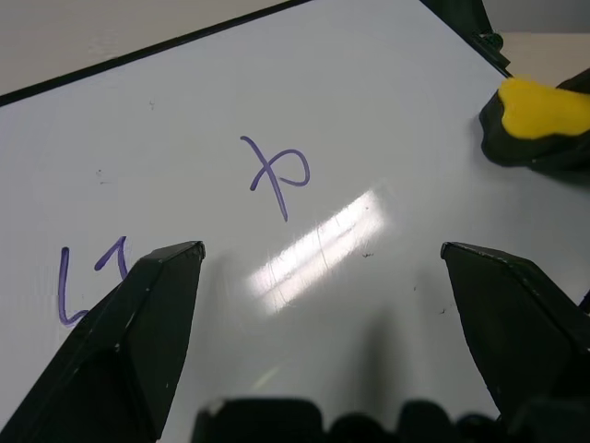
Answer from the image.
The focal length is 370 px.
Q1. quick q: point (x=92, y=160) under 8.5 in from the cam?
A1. yes

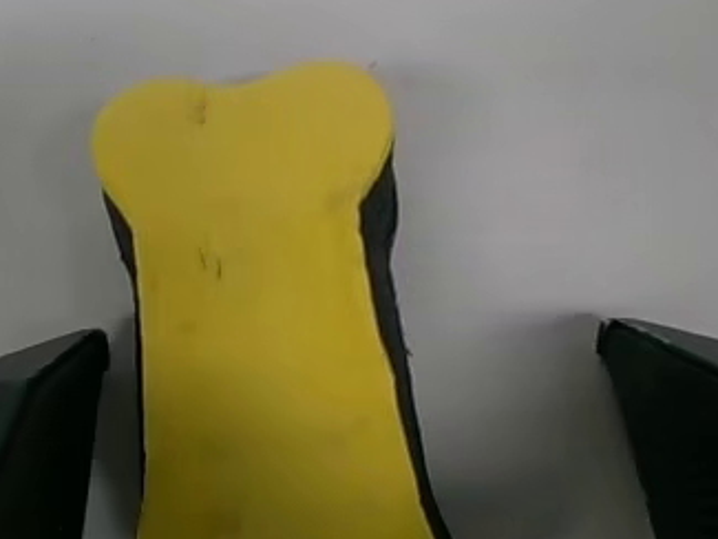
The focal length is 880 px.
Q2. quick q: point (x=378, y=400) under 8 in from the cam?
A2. yes

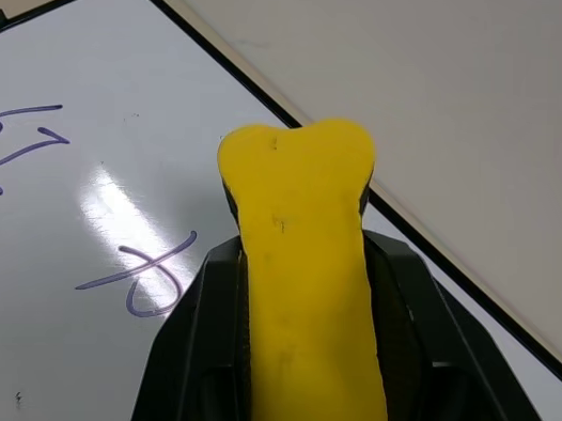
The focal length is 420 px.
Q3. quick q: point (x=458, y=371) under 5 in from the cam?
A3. yes

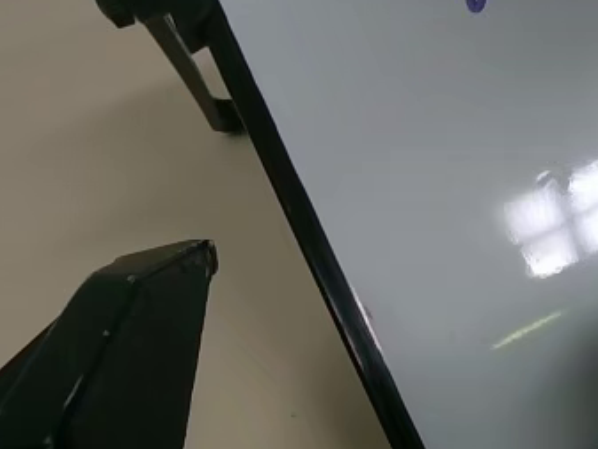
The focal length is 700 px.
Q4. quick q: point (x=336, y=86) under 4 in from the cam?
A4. no

